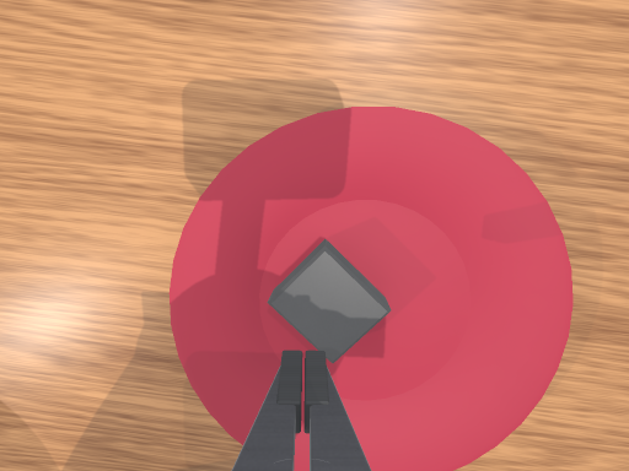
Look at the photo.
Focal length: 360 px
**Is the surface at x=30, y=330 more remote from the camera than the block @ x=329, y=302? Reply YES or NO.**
YES

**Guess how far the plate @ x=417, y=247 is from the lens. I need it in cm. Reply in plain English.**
Approximately 16.2cm.

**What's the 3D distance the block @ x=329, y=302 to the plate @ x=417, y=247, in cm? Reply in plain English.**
It comes to 4.8cm.

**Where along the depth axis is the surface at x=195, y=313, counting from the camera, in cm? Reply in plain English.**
About 16.1cm.

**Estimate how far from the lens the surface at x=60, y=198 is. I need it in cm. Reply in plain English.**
Roughly 16.9cm from the viewpoint.

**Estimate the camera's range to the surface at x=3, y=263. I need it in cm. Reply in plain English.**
Looks like 17.5cm.

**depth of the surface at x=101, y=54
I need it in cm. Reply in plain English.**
It's 15.7cm away.

